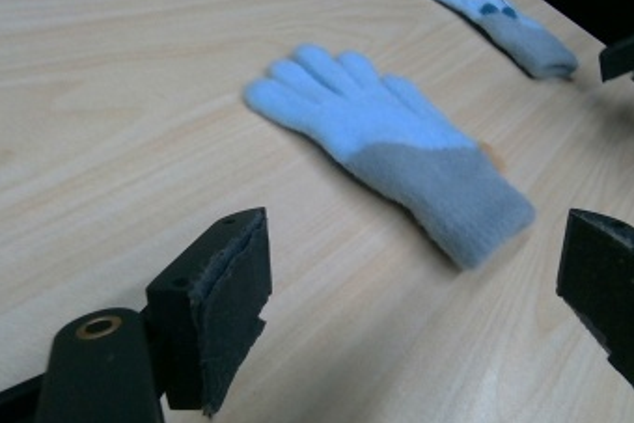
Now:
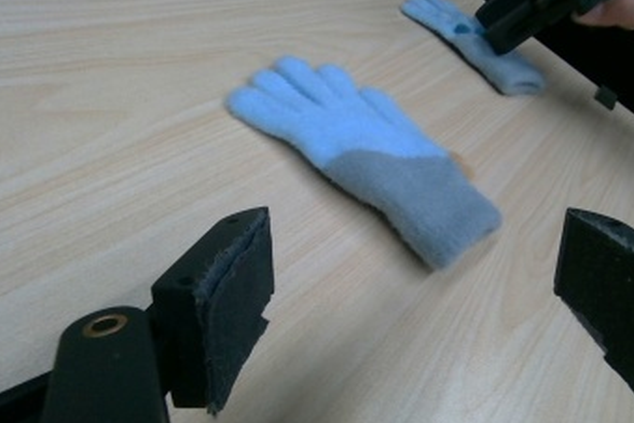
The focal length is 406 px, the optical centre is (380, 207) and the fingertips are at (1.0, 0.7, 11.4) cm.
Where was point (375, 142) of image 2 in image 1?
[400, 134]
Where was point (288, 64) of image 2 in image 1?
[306, 52]
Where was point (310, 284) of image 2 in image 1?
[333, 286]
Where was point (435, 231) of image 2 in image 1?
[464, 229]
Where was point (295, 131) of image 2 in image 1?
[315, 124]
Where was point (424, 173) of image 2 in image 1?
[452, 166]
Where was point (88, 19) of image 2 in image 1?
[101, 12]
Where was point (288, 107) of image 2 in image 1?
[307, 98]
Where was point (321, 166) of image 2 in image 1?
[343, 161]
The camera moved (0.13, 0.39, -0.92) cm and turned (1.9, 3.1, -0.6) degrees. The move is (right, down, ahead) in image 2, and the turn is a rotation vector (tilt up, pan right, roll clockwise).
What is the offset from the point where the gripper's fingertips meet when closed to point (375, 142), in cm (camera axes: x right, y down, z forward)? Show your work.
Same point in image 1: (400, 134)
Lens distortion: small
Without the rotation = (400, 134) rotated by (-1.9, -3.1, 0.6) degrees = (379, 148)
Parallax in y = 148 - 142 = 6 px, too small to triangulate
Depth ≈ 18.9 cm
Right of the camera = (x - centre x) · depth / focal length = (375 - 380) · 18.9 / 406 = -0.2 cm
Down from the camera = (y - centre y) · depth / focal length = (142 - 207) · 18.9 / 406 = -3.0 cm
From the fingertips = (right, down, depth) - fingertips = (-0.2, -3.0, 18.9) - (1.0, 0.7, 11.4) = (-1.2, -3.7, 7.5) cm
Would closing now pinch that exact spot? no
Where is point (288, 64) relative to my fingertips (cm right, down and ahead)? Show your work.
Same point in image 1: (306, 52)
Lens distortion: small
Without the rotation = (306, 52) rotated by (-1.9, -3.1, 0.6) degrees = (286, 65)
Parallax in x = 286 - 288 = -2 px, too small to triangulate
Depth ≈ 20.8 cm
Right of the camera = (x - centre x) · depth / focal length = (288 - 380) · 20.8 / 406 = -4.7 cm
Down from the camera = (y - centre y) · depth / focal length = (64 - 207) · 20.8 / 406 = -7.3 cm
From the fingertips = (right, down, depth) - fingertips = (-4.7, -7.3, 20.8) - (1.0, 0.7, 11.4) = (-5.7, -8.0, 9.4) cm
Would closing now pinch that exact spot? no
